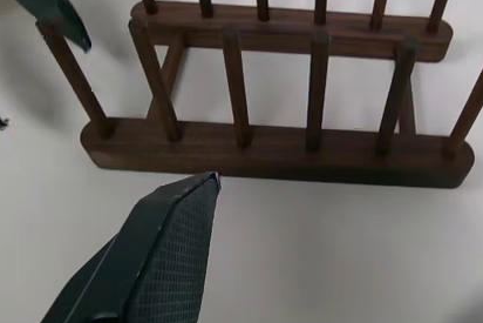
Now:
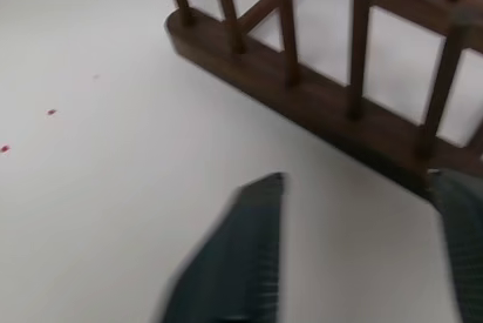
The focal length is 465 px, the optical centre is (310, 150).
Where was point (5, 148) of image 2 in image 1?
out of view
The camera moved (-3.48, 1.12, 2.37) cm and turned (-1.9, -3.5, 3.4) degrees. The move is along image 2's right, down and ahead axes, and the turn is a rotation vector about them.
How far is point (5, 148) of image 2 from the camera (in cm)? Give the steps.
Match in image 1: out of view, so can't triangulate
Estimated depth ≈ 23.1 cm
